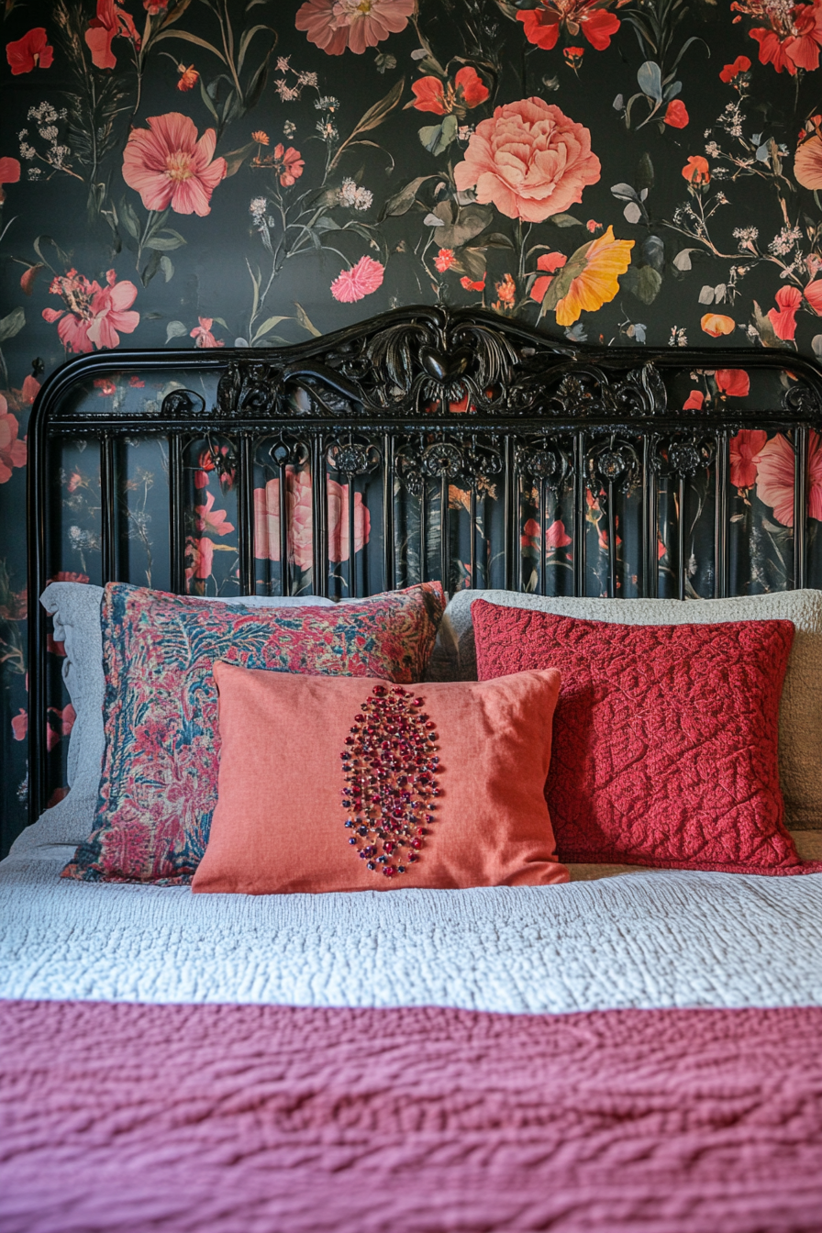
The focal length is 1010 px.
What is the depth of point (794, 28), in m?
1.784
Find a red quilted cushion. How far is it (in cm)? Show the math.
Position in the image: (656, 737)
Edge pixels: (476, 601), (808, 867)
Size in pixels = sqrt((808 - 476)**2 + (867 - 601)**2) = 425 px
True size ~ 54.9 cm
Depth = focal length * true size / size in pixels = 1010 * 54.9 / 425 = 130.5 cm
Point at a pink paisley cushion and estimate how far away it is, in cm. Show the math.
Position in the image: (185, 705)
Edge pixels: (63, 871), (437, 583)
Size in pixels = sqrt((437 - 63)**2 + (871 - 583)**2) = 472 px
True size ~ 63.2 cm
Depth = focal length * true size / size in pixels = 1010 * 63.2 / 472 = 135.2 cm
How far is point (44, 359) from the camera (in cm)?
178.6
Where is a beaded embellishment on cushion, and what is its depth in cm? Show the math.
Position in the image: (390, 780)
Edge pixels: (387, 875), (392, 688)
Size in pixels = sqrt((392 - 387)**2 + (875 - 688)**2) = 187 px
True size ~ 22.5 cm
Depth = focal length * true size / size in pixels = 1010 * 22.5 / 187 = 121.5 cm
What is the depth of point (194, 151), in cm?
177.3
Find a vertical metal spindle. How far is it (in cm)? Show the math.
Position in the image: (721, 516)
Edge pixels: (720, 598), (724, 429)
Size in pixels = sqrt((724 - 720)**2 + (598 - 429)**2) = 169 px
True size ~ 29.0 cm
Depth = focal length * true size / size in pixels = 1010 * 29.0 / 169 = 173.3 cm
